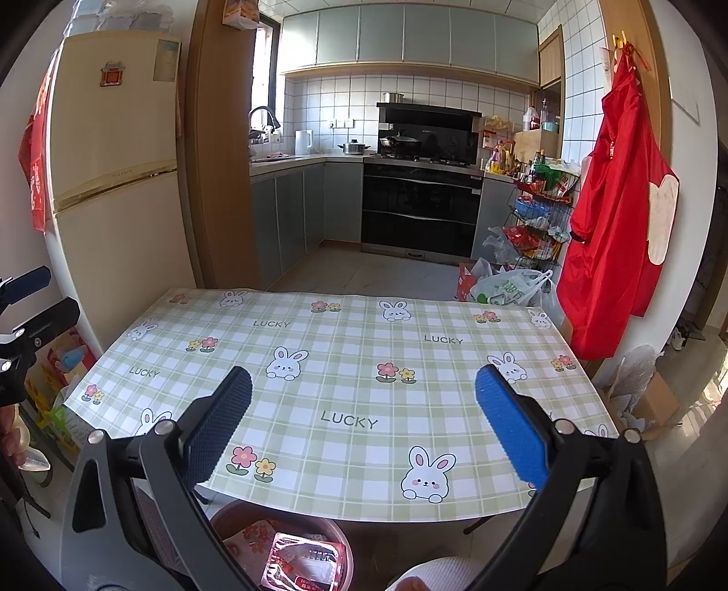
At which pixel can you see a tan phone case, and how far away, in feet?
I can't tell, because I don't see any tan phone case.
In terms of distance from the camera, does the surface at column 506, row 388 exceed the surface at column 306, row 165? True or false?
False
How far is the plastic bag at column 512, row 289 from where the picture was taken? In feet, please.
Approximately 4.1 feet.
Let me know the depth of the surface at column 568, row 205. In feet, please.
The camera is 4.0 feet from the surface at column 568, row 205.
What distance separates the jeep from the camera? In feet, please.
I can't spot any jeep.
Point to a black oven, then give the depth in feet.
column 421, row 209, 6.7 feet
